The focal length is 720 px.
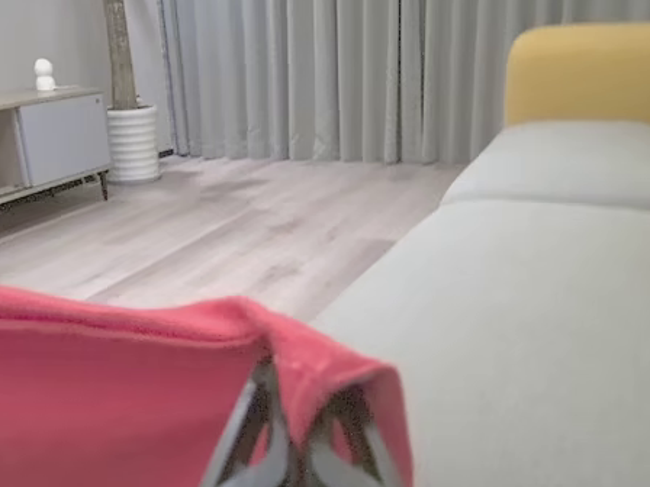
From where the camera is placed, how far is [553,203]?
1.48 m

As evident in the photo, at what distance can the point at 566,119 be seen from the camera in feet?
8.78

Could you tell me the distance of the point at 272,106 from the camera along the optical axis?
401.6 centimetres

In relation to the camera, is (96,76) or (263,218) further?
(96,76)

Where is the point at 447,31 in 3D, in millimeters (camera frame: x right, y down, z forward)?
(583, -1011, 3579)

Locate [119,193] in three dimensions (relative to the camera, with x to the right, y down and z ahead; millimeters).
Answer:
(-978, -236, 3407)

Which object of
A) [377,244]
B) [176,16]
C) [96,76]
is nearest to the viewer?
[377,244]

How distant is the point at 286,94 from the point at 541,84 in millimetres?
1624

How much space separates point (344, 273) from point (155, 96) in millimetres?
2322

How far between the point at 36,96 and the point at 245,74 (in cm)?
139.8

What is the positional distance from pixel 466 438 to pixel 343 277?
1495 millimetres

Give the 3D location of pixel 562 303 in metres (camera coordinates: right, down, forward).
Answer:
(0.315, 0.081, 0.962)

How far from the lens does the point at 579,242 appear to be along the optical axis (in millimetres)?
1219

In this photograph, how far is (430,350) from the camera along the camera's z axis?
83.8 centimetres

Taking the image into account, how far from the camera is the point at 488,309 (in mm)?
945

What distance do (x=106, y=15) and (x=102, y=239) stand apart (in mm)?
1337

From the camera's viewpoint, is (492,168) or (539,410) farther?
(492,168)

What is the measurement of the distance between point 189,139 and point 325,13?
1.08 metres

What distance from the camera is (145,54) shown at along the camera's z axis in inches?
155.84

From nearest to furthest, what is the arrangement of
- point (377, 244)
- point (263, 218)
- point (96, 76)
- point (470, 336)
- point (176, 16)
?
point (470, 336), point (377, 244), point (263, 218), point (96, 76), point (176, 16)

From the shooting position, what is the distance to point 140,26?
153.54 inches

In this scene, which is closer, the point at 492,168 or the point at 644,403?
the point at 644,403

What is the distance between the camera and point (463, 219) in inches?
55.23
